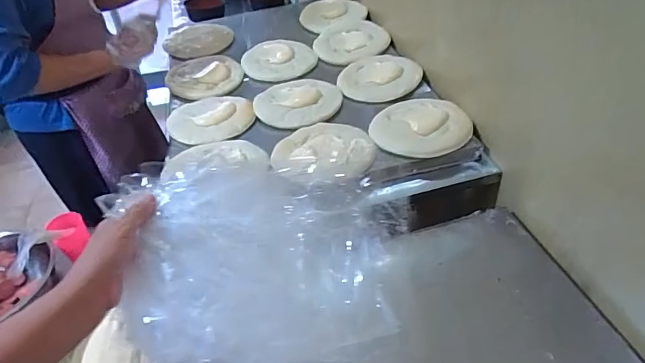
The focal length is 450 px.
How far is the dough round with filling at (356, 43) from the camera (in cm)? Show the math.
Edge pixels: (315, 53), (384, 29)
Actual size: about 20.8 cm
Size in the image = sqrt((384 - 315)^2 + (53 - 29)^2) = 73 px
Distance = focal length * actual size / size in the image = 450 * 20.8 / 73 = 128.2 cm
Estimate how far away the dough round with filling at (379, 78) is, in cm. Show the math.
Edge pixels: (337, 78), (422, 78)
Actual size: about 21.1 cm
Size in the image = 422 - 337 = 85 px
Distance = focal length * actual size / size in the image = 450 * 21.1 / 85 = 111.7 cm
